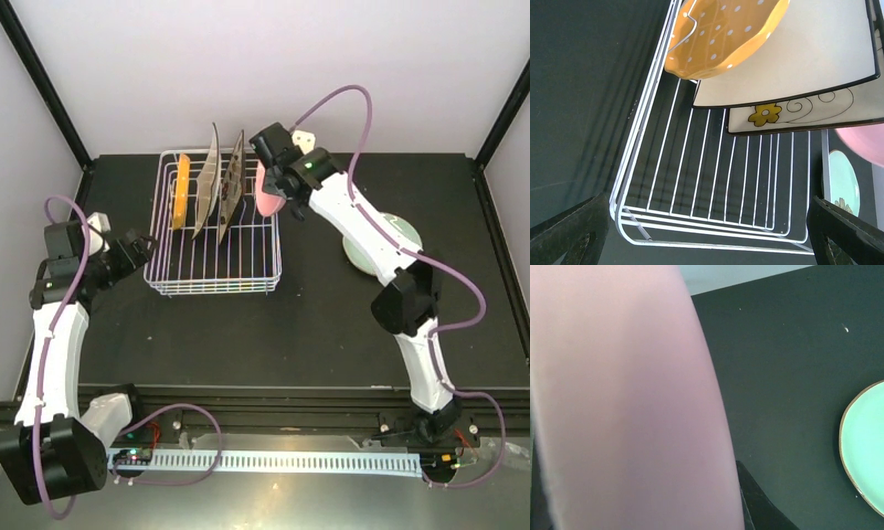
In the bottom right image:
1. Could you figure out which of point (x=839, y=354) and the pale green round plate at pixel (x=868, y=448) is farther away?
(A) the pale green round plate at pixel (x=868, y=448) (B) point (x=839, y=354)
B
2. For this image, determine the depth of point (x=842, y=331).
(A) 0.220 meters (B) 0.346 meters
B
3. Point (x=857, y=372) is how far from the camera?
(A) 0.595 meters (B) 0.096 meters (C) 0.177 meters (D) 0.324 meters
D
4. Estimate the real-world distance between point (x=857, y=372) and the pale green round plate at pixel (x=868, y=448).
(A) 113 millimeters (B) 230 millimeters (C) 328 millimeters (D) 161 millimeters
A
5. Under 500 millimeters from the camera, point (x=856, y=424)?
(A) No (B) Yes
B
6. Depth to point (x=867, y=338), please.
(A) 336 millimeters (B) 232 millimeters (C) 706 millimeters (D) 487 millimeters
A
